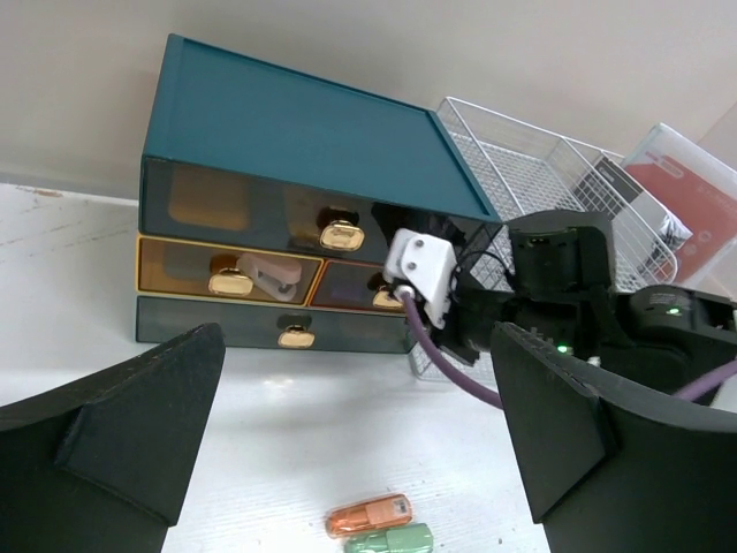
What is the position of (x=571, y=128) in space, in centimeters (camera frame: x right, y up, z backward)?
(32.9, 25.4, -73.6)

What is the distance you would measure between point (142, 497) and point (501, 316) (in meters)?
0.301

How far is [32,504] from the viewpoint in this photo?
0.068 meters

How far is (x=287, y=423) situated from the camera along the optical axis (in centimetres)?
46.9

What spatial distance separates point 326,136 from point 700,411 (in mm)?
414

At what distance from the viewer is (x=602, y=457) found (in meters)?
0.079

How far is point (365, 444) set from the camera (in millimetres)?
486

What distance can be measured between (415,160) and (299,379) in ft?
0.895

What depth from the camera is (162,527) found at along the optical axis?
10.9cm

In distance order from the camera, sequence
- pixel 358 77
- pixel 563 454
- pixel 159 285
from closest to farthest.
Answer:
pixel 563 454 → pixel 159 285 → pixel 358 77

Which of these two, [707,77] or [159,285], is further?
[707,77]

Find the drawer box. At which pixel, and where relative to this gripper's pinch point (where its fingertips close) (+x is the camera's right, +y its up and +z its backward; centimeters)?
(302, 129), offset (-6.1, 16.3, -28.2)

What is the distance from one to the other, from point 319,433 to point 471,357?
18.3 cm

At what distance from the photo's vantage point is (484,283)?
0.474 m

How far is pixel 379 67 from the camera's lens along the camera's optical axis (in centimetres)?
59.0

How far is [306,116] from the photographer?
0.454 meters

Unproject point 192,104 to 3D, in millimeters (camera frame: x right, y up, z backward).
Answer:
(-156, 156, -390)

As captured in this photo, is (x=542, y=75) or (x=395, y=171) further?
(x=542, y=75)
